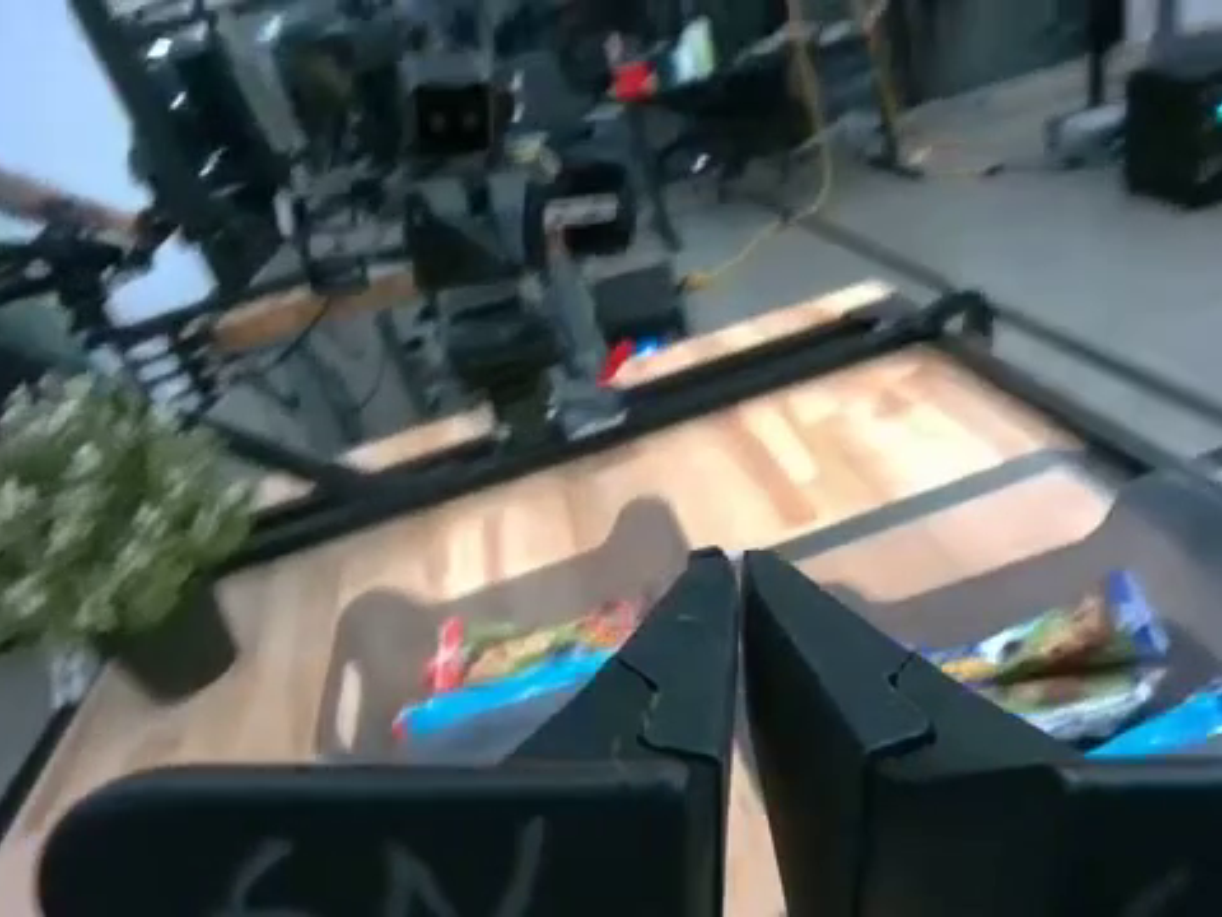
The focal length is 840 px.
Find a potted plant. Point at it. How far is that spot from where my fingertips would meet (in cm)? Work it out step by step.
Where the fingertips would meet: pixel (754, 593), depth ≈ 10.9 cm
Potted plant: pixel (57, 538), depth ≈ 45.4 cm
Forward = object depth - fingertip depth = 45.4 - 10.9 = 34.5 cm
Right of the fingertips ≈ -35.0 cm
Down from the fingertips ≈ 2.9 cm
Total distance = √(forward² + right² + down²) = √(34.5² + (-35.0)² + 2.9²) = 49.2 cm
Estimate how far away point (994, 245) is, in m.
3.385
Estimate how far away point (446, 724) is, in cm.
40.6
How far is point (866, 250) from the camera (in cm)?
369.5
